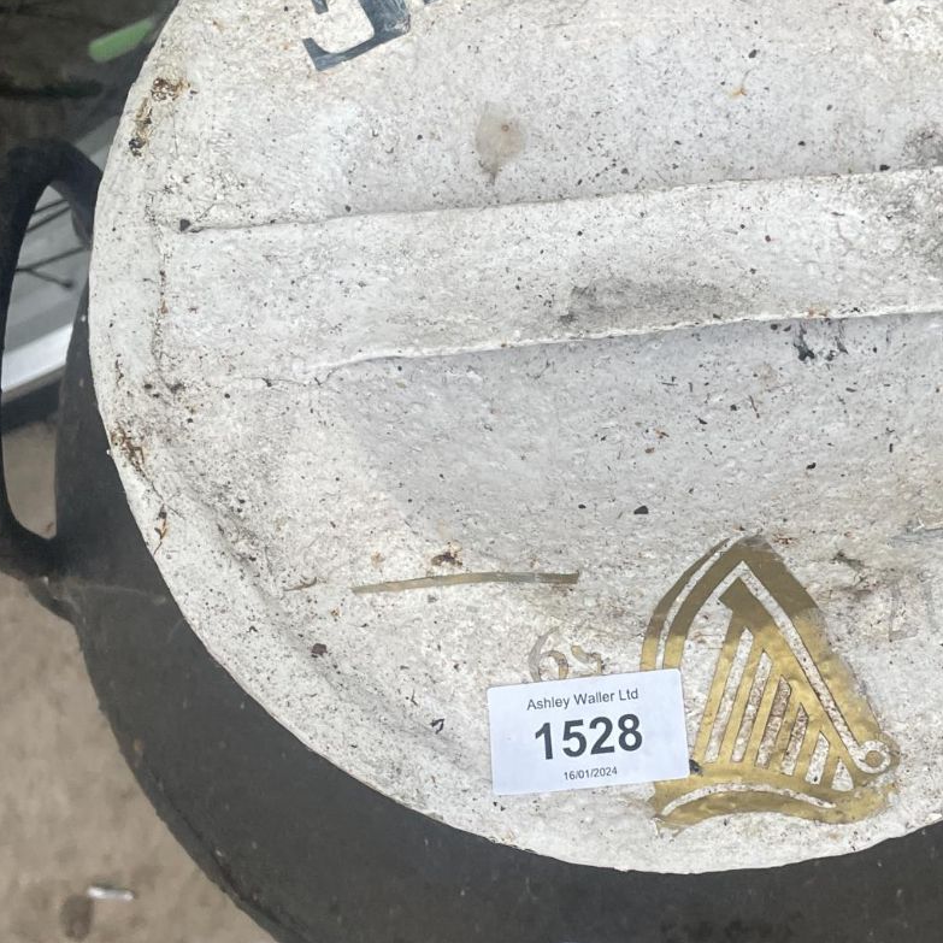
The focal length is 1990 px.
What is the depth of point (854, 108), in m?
0.640
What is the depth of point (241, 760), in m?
0.700
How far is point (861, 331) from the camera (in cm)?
63.1
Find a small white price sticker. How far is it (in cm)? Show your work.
Location: (589, 732)
Edge pixels: (491, 744), (682, 722)
Size in pixels = sqrt((682 - 491)^2 + (744 - 722)^2) = 192 px
True size ≈ 5.8 cm
Depth = focal length * true size / size in pixels = 1990 * 5.8 / 192 = 60.1 cm
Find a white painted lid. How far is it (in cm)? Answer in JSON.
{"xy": [684, 293], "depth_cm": 61.2}
